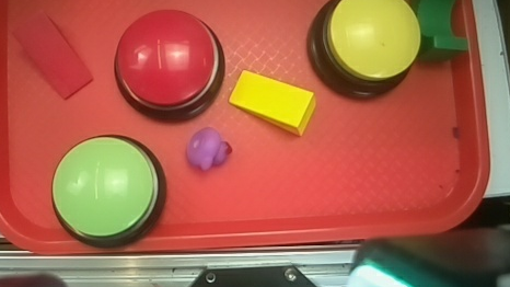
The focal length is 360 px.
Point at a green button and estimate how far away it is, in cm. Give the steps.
Position in the image: (103, 187)
Edges: (51, 191), (163, 191)
Apparent size = 163 - 51 = 112 px
Actual size ≈ 7.8 cm
Depth = focal length * actual size / apparent size = 360 * 7.8 / 112 = 25.1 cm
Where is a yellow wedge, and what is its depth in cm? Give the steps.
Position in the image: (270, 102)
Edges: (236, 82), (311, 116)
Apparent size = sqrt((311 - 236)^2 + (116 - 82)^2) = 82 px
Actual size ≈ 6.5 cm
Depth = focal length * actual size / apparent size = 360 * 6.5 / 82 = 28.5 cm
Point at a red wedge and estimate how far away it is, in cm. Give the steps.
Position in the image: (53, 56)
Edges: (27, 20), (77, 90)
Apparent size = sqrt((77 - 27)^2 + (90 - 20)^2) = 86 px
Actual size ≈ 7.2 cm
Depth = focal length * actual size / apparent size = 360 * 7.2 / 86 = 30.1 cm
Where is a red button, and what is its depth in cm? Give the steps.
Position in the image: (170, 60)
Edges: (162, 115), (173, 10)
Apparent size = sqrt((173 - 162)^2 + (115 - 10)^2) = 106 px
Actual size ≈ 7.7 cm
Depth = focal length * actual size / apparent size = 360 * 7.7 / 106 = 26.2 cm
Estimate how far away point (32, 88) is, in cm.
29.2
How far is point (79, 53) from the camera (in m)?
0.29
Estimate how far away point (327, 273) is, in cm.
28.5
